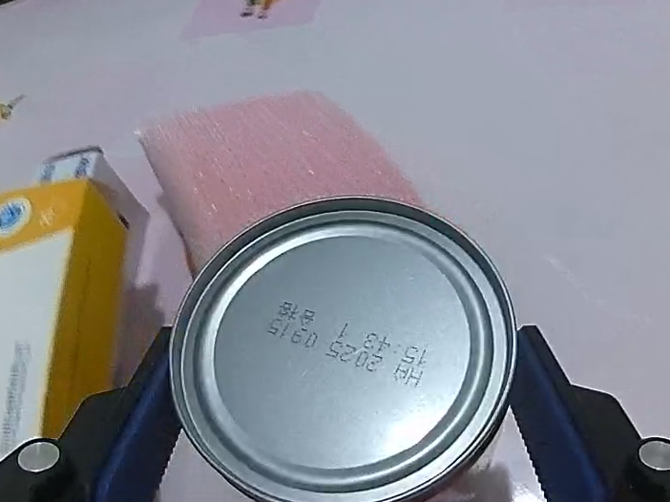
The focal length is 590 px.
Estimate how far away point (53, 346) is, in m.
0.132
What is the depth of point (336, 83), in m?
0.295
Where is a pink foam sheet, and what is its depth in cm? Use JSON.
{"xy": [271, 160], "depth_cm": 21.0}
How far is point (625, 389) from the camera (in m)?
0.168
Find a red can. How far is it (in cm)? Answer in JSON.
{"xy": [344, 342], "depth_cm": 10.1}
